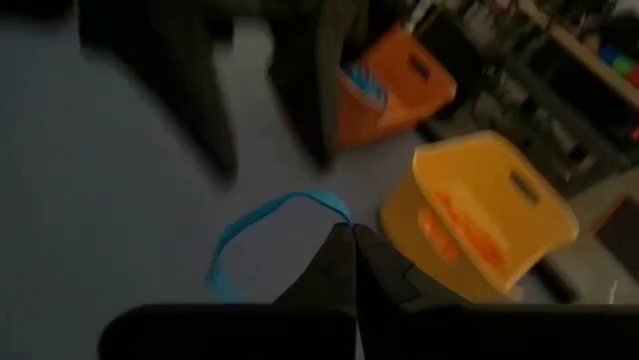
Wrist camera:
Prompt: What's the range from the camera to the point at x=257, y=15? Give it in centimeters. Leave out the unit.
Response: 14.6

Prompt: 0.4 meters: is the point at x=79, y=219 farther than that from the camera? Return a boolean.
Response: False

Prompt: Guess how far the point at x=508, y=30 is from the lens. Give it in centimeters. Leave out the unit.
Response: 253.8

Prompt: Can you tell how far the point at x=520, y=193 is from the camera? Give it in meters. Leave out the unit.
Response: 0.389

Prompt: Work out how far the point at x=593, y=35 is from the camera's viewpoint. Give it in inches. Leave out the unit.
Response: 89.4

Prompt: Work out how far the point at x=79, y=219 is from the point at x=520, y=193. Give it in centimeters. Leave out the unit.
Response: 43.8

